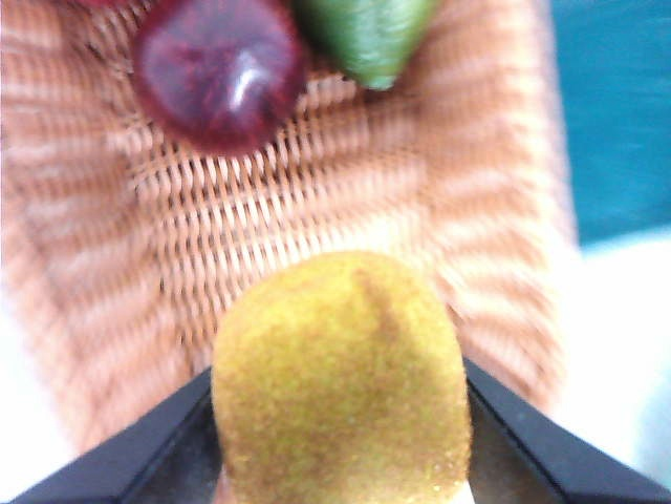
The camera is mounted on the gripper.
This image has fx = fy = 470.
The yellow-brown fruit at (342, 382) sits 3 inches from the camera.
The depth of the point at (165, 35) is 6 inches.
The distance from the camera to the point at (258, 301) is 4 inches.
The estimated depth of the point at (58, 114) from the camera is 8 inches.
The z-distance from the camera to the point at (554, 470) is 3 inches.
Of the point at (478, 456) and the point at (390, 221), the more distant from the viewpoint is the point at (390, 221).
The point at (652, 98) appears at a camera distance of 9 inches.
